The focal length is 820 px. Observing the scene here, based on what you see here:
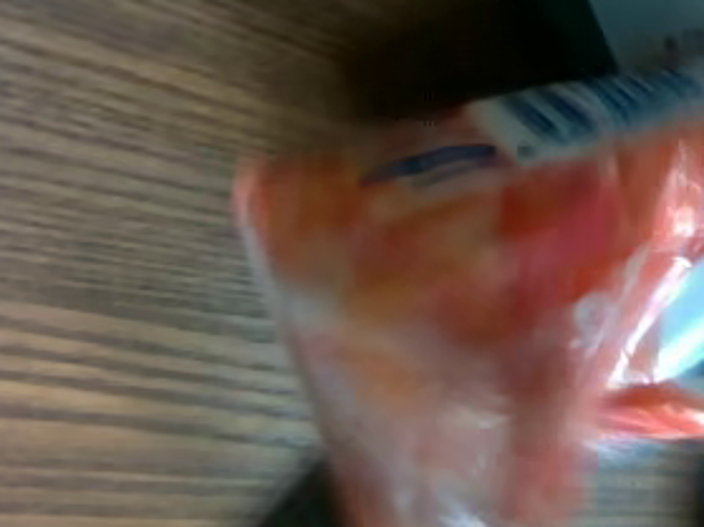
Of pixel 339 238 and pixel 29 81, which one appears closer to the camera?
pixel 339 238

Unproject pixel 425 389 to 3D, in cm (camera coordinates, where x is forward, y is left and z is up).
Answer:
(7.9, -0.7, -1.2)

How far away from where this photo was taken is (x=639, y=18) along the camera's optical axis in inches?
3.93

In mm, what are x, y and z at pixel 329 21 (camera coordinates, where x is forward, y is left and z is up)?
(103, 3, 30)

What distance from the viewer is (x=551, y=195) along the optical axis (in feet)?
0.249

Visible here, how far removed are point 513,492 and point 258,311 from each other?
2.51 inches

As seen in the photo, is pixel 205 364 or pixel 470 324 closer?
pixel 470 324

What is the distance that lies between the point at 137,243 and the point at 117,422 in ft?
0.124

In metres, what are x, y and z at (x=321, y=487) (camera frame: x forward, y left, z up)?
(0.090, 0.003, -0.023)

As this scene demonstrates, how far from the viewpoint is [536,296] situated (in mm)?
76

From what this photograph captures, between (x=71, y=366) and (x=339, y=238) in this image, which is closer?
(x=339, y=238)

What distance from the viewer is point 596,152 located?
0.078m

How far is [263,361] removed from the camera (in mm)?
143

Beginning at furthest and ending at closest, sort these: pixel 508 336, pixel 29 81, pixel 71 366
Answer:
pixel 71 366
pixel 29 81
pixel 508 336

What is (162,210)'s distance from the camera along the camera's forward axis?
11.8cm

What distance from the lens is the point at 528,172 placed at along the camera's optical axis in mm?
78

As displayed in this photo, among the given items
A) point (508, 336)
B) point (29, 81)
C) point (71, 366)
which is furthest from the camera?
point (71, 366)

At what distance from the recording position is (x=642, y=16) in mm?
100

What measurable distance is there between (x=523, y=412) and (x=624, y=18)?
0.054m

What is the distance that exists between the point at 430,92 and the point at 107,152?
1.66 inches

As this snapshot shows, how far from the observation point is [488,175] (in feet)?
0.258

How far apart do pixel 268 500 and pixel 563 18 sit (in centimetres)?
11.2

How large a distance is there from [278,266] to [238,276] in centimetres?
4.7
